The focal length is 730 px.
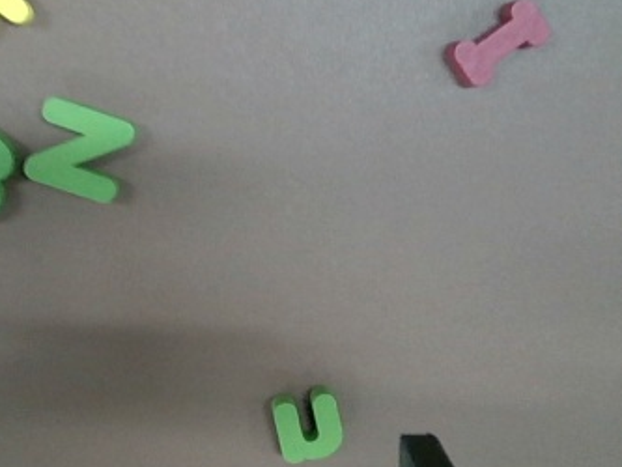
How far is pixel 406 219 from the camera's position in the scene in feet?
0.855

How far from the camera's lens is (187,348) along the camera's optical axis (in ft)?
0.853

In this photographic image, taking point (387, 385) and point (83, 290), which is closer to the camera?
point (83, 290)

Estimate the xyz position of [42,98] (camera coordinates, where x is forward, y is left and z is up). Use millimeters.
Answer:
(234, 91, 46)

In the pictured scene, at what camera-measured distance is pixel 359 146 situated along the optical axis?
0.253 meters

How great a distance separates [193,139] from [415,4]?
0.290 feet

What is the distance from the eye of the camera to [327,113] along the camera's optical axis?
0.817 feet

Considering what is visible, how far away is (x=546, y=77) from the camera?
25.7 centimetres

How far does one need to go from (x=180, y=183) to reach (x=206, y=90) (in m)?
0.033

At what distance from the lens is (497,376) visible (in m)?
0.278

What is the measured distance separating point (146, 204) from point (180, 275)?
28 millimetres

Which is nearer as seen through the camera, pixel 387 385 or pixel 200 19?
pixel 200 19

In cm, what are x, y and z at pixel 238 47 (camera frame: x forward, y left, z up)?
(24.0, 2.5, 6.3)

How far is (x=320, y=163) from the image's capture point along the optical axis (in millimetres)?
252

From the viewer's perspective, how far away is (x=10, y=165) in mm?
231

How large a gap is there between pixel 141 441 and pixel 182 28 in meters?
0.149

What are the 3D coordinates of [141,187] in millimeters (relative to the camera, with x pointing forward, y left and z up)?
(245, 59, 16)

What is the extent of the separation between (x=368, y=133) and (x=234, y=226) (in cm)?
5.7

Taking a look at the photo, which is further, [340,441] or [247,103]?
[340,441]

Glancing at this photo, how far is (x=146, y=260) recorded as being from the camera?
0.251 m

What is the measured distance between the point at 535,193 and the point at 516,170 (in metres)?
0.011
